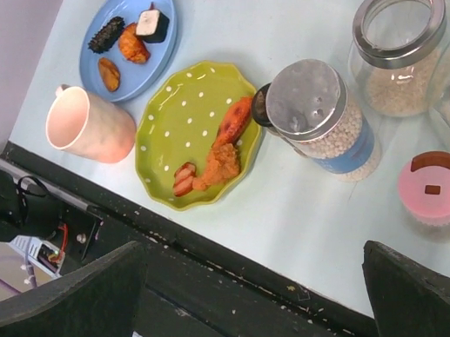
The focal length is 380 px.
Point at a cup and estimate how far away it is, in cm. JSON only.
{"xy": [88, 126], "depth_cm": 47.6}
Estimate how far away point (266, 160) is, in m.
0.440
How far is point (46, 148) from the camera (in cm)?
66.2
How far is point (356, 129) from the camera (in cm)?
29.4
